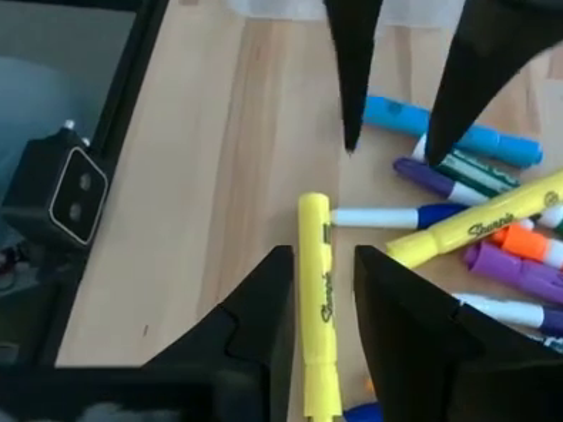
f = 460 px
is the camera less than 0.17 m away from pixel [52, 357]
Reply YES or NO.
NO
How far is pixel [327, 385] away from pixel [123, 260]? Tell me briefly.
I get 0.132 m.
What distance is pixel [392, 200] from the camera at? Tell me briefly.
It's roughly 0.282 m from the lens.
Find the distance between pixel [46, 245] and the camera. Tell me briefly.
0.252 m.
